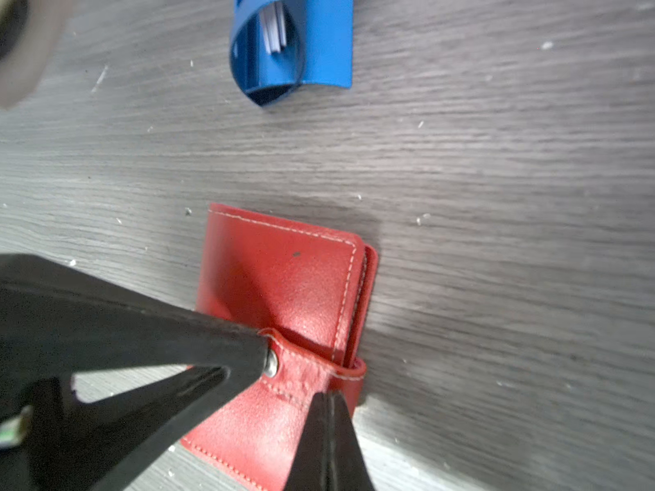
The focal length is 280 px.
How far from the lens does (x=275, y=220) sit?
10.7 centimetres

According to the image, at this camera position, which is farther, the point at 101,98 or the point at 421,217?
the point at 101,98

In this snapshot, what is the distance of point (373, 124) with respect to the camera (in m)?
0.10

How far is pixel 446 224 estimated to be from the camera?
3.68 inches

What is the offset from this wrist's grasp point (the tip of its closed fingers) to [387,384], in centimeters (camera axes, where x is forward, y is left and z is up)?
(1.0, -2.2, 0.1)

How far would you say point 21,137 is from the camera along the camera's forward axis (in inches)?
8.75

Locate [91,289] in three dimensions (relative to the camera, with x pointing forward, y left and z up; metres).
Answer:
(0.061, 0.052, -0.009)

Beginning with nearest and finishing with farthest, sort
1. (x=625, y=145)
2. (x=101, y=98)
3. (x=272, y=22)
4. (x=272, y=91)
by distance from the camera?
1. (x=625, y=145)
2. (x=272, y=22)
3. (x=272, y=91)
4. (x=101, y=98)

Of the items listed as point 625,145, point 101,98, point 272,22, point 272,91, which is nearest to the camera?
point 625,145

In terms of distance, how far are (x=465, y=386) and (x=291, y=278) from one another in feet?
0.23

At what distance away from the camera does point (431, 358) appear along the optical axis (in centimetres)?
9.7

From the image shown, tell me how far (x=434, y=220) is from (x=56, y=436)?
11.5cm

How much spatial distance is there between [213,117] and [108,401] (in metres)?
0.12

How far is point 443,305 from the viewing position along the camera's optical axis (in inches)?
3.73

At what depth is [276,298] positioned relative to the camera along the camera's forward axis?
0.349 ft

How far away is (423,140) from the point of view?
0.315 ft

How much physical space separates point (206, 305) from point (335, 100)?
97 mm

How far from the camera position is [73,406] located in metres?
0.07

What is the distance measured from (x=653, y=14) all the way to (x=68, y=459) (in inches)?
7.03

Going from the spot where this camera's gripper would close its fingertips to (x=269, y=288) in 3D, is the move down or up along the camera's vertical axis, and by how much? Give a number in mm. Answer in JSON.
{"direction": "up", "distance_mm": 35}

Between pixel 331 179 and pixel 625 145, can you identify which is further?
pixel 331 179

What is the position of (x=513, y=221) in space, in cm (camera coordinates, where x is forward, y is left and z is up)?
(8.5, -5.9, 0.7)

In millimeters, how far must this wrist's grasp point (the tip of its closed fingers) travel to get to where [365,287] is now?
40

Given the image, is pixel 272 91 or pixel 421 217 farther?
pixel 272 91

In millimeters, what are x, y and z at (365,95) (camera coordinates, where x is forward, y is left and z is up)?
(105, -14, 53)

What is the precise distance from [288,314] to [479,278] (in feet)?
0.22

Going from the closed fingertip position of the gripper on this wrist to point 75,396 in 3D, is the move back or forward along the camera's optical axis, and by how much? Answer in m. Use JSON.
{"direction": "back", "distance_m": 0.022}
